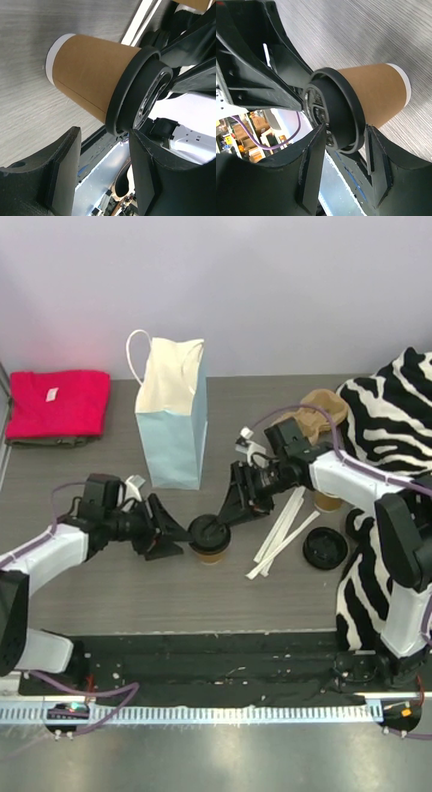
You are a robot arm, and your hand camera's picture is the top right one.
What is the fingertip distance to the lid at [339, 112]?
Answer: 16 millimeters
